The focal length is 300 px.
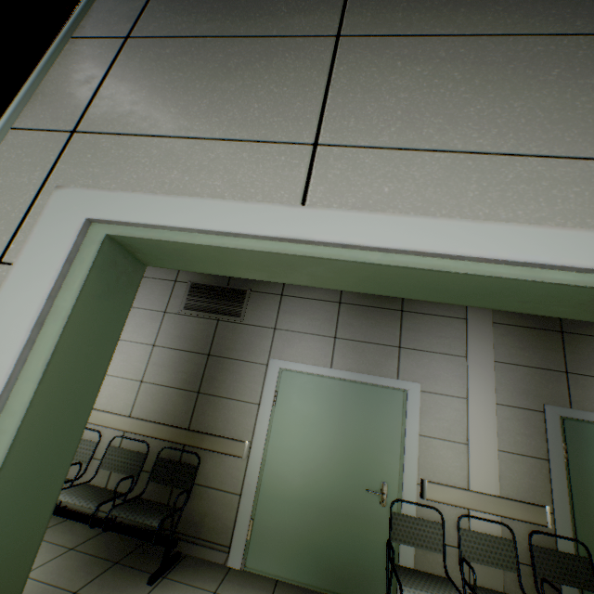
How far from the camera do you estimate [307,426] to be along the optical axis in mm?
3516

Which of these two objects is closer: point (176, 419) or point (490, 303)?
point (490, 303)

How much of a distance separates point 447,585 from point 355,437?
1386 mm

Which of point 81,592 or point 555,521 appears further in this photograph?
point 555,521

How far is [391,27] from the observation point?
1006 mm

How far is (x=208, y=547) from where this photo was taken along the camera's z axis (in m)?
3.22

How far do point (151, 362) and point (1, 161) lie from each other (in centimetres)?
347

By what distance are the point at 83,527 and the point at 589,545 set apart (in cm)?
527

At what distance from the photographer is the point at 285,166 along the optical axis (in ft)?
2.76

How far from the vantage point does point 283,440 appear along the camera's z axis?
349 centimetres

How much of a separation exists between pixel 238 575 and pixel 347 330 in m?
2.82

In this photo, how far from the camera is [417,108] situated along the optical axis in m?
0.87

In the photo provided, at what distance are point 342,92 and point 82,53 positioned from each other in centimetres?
104

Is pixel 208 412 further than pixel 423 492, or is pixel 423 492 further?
pixel 208 412

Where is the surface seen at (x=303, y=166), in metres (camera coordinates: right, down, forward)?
(0.02, -0.37, 0.83)

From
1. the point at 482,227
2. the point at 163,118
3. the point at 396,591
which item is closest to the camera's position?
the point at 482,227

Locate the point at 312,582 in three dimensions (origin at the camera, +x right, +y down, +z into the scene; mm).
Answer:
(155, 2887, 3004)

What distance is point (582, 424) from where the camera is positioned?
10.6 ft

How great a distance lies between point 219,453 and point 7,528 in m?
3.19

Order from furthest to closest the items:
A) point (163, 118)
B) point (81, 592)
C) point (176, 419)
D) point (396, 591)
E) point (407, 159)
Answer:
point (176, 419), point (396, 591), point (81, 592), point (163, 118), point (407, 159)

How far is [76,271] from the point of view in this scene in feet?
2.59

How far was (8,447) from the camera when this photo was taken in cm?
64

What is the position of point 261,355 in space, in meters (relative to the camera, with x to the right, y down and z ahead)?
(-0.47, 0.76, 3.90)
